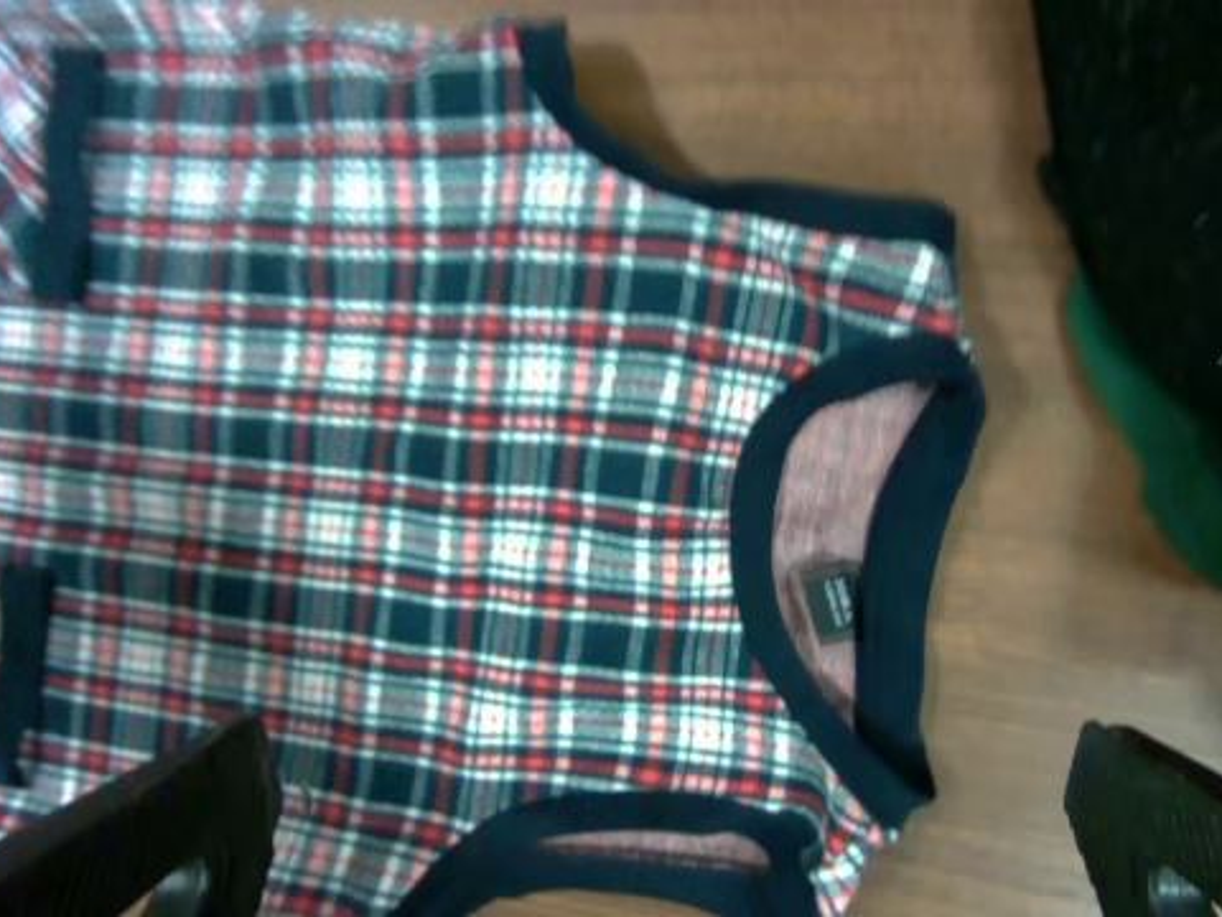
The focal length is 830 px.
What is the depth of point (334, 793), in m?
0.369
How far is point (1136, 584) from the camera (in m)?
0.312
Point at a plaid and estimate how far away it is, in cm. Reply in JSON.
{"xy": [352, 454], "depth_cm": 35.9}
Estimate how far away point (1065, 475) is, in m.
0.314
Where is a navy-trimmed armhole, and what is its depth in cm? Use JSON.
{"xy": [57, 268], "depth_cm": 37.5}
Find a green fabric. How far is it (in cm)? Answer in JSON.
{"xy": [1195, 495], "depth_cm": 29.7}
